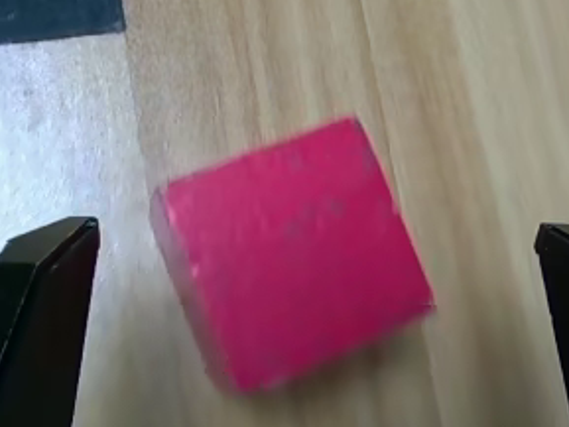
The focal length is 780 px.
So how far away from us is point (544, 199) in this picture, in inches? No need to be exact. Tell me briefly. 8 inches from the camera.
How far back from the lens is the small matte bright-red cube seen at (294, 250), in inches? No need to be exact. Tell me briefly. 5 inches from the camera.
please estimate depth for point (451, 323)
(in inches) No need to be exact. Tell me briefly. Around 7 inches.
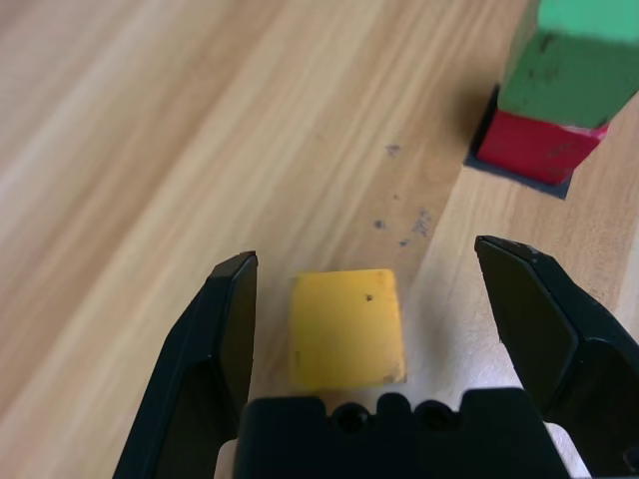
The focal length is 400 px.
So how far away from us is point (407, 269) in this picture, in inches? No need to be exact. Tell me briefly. 7 inches from the camera.
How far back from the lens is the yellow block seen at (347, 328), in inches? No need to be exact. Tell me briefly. 5 inches from the camera.
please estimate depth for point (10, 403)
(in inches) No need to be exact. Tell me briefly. Around 7 inches.
